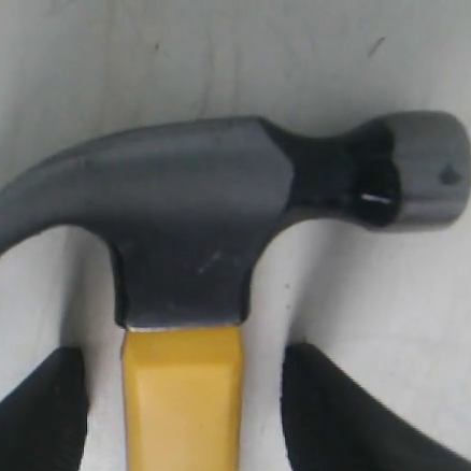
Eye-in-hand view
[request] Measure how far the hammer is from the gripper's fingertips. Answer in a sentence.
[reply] It's 5.1 centimeters.
